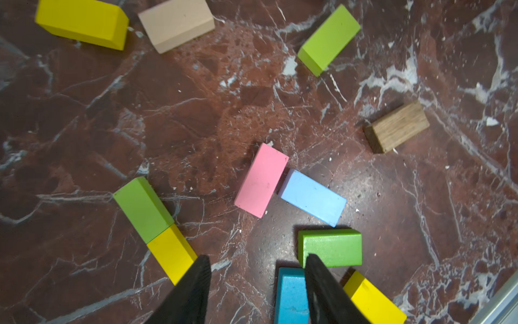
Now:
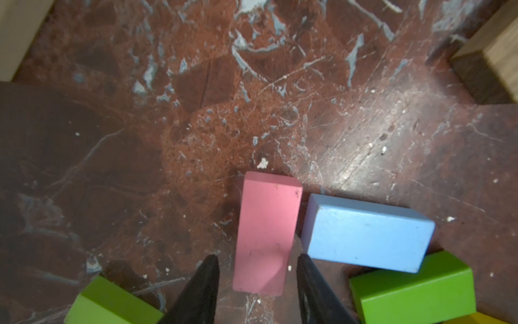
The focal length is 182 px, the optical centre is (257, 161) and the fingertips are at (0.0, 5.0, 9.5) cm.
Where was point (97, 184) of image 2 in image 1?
[175, 120]
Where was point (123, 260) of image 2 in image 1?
[166, 172]
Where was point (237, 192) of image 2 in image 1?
[251, 154]
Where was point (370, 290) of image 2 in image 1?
[309, 233]
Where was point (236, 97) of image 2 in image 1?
[268, 107]
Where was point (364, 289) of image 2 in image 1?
[305, 232]
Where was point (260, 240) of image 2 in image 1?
[260, 178]
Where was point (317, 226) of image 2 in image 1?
[290, 181]
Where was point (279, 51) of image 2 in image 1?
[293, 95]
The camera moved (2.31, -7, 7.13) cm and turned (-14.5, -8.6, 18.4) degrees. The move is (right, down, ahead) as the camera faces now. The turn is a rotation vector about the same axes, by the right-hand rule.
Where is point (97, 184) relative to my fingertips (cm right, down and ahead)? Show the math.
Same point in image 1: (175, 120)
Lens distortion: small
Without the rotation = (175, 120) rotated by (14.5, 8.6, -18.4) degrees = (185, 98)
Disparity in x = 185 − 97 = 88 px
Pixels from centre = 185 − 257 = -72 px
Depth = (focal length × move right − pixels from centre × move ahead) / disparity = (182 × 2.31 − (-72) × 7.13) / 88 = (420.42 − (-513.36)) / 88 = 933.78 / 88 = 10.6 cm
Right of the camera ≈ -9.4 cm
Down from the camera ≈ 1.2 cm
Offset = (right, down, depth) − fingertips = (-9.4, 1.2, 10.6) − (0.0, 5.0, 9.5) = (-9.4, -3.8, 1.1) cm
Would the fingertips close on that exact spot? no
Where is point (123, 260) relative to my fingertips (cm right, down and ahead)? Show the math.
Same point in image 1: (166, 172)
Lens distortion: small
Without the rotation = (166, 172) rotated by (14.5, 8.6, -18.4) degrees = (198, 149)
Disparity in y = 149 − 260 = -111 px
Pixels from centre = 149 − 161 = -12 px
Depth = (focal length × move down − pixels from centre × move ahead) / disparity = (182 × (-7) − (-12) × 7.13) / (-111) = (-1274 − (-85.56)) / (-111) = -1188.44 / (-111) = 10.7 cm
Right of the camera ≈ -7.9 cm
Down from the camera ≈ 5.5 cm
Offset = (right, down, depth) − fingertips = (-7.9, 5.5, 10.7) − (0.0, 5.0, 9.5) = (-7.9, 0.5, 1.2) cm
Would the fingertips close on that exact spot? no
